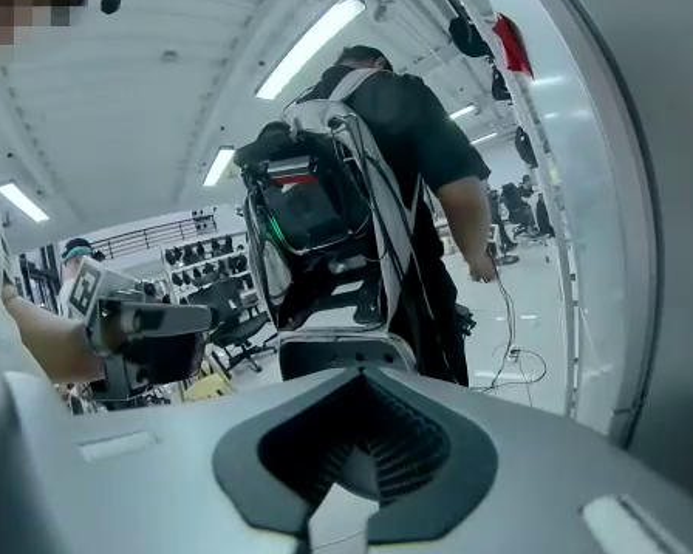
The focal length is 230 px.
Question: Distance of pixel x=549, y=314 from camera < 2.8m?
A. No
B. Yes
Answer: B.

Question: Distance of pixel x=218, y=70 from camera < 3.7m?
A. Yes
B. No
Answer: A.

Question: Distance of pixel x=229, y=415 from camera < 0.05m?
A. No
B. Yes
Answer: A.

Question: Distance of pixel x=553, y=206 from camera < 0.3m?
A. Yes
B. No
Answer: B.

